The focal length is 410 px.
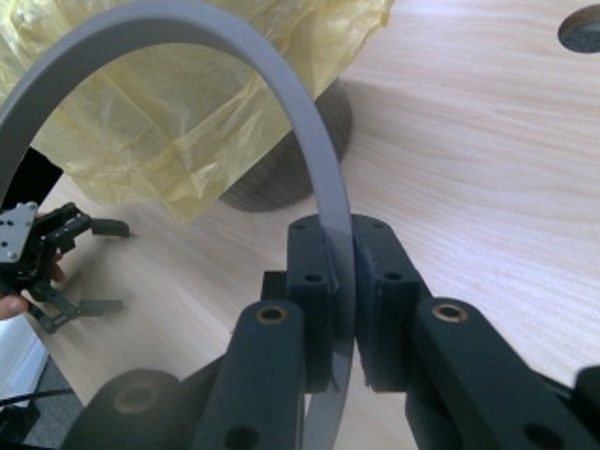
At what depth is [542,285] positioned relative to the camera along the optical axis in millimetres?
272

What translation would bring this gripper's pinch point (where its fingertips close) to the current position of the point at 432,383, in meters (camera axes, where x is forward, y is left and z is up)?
(-0.041, -0.014, -0.021)

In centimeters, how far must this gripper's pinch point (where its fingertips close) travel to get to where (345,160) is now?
28.0

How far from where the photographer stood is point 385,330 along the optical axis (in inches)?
3.15

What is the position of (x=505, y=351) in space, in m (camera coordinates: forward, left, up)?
(0.060, -0.030, -0.019)

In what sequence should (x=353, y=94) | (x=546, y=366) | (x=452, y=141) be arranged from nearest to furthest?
1. (x=546, y=366)
2. (x=452, y=141)
3. (x=353, y=94)

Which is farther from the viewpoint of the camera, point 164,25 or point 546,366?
point 546,366

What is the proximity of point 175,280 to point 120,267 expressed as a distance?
89 millimetres

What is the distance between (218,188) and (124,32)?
11.8cm

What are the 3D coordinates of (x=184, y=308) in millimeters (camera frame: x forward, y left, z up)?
(400, 113, -82)

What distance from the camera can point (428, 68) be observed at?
0.382m

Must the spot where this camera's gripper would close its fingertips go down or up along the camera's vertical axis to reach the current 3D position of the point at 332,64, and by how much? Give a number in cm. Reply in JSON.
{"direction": "up", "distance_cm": 9.9}

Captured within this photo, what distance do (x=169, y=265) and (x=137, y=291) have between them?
0.047 meters

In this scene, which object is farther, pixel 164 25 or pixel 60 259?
pixel 60 259

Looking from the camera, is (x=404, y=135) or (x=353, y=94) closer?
(x=404, y=135)

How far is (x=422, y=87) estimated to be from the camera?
1.237 feet

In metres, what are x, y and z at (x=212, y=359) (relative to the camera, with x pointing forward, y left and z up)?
(0.364, 0.078, -0.120)

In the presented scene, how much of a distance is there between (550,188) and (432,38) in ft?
0.629

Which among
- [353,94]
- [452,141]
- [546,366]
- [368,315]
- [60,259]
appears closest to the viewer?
[368,315]

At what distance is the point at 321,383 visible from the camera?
8.3 centimetres

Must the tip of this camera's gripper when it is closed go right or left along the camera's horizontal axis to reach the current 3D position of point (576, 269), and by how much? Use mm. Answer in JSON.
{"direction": "right", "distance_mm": 174}

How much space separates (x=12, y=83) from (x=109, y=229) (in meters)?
0.262

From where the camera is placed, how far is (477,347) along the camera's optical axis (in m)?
0.061

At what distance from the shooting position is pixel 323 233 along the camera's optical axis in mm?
102

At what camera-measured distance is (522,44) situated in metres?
0.349

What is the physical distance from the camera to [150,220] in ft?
1.546

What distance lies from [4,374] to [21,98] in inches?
67.82
